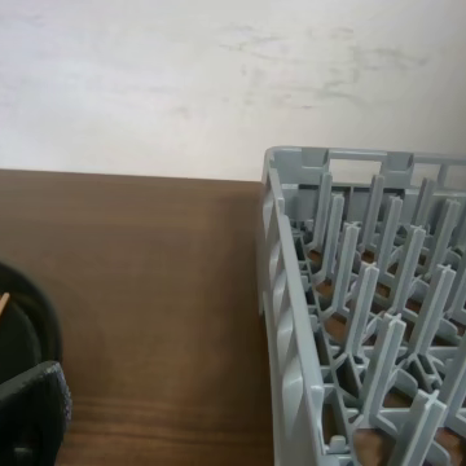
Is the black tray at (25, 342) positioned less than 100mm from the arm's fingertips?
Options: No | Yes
No
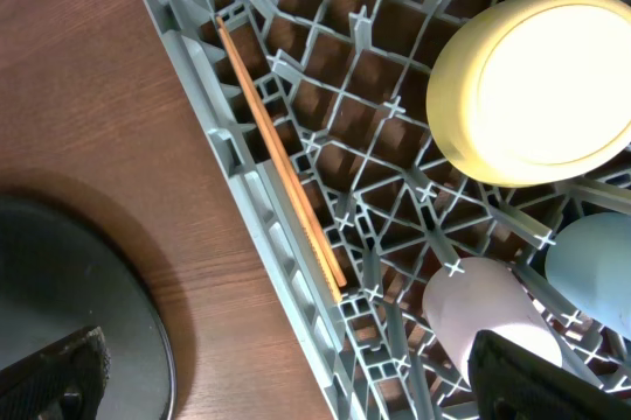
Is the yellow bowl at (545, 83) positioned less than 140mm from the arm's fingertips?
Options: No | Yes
No
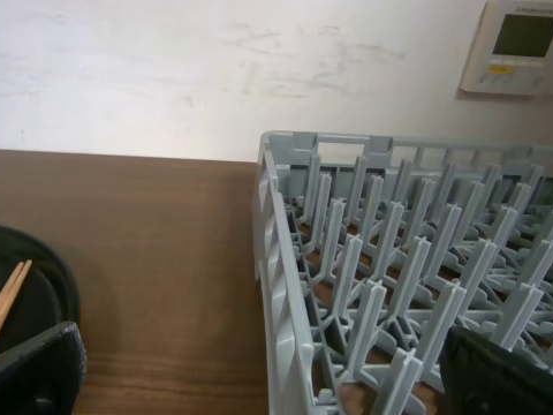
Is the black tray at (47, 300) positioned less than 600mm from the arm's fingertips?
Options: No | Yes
Yes
